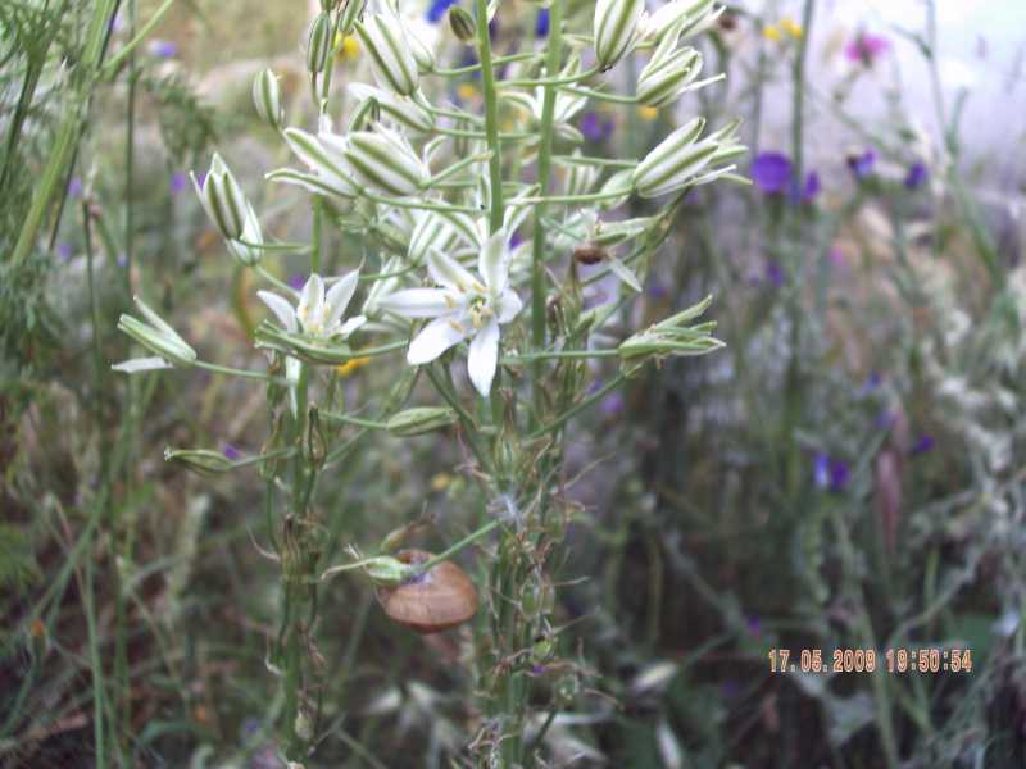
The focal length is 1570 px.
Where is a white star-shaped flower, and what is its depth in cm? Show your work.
Location: (462, 309)
Endpoints: (428, 362), (500, 230)
Size in the image = √((500 − 428)² + (362 − 230)²) = 150 px
Physical size ≈ 2.8 cm
Depth = focal length × physical size / size in the image = 1570 × 2.8 / 150 = 29.3 cm
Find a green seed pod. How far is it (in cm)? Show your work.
Location: (421, 421)
Endpoints: (387, 427), (455, 414)
Size in the image = √((455 − 387)² + (427 − 414)²) = 69 px
Physical size ≈ 1.4 cm
Depth = focal length × physical size / size in the image = 1570 × 1.4 / 69 = 31.9 cm
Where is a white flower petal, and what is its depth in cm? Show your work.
Location: (421, 303)
Endpoints: (378, 303), (459, 305)
Size in the image = √((459 − 378)² + (305 − 303)²) = 81 px
Physical size ≈ 1.5 cm
Depth = focal length × physical size / size in the image = 1570 × 1.5 / 81 = 29.1 cm
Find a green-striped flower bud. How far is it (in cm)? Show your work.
Location: (675, 160)
Endpoints: (638, 192), (704, 123)
Size in the image = √((704 − 638)² + (192 − 123)²) = 95 px
Physical size ≈ 1.8 cm
Depth = focal length × physical size / size in the image = 1570 × 1.8 / 95 = 29.7 cm
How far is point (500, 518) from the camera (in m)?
0.300
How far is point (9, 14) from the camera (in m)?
0.343
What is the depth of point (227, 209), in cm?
30.3
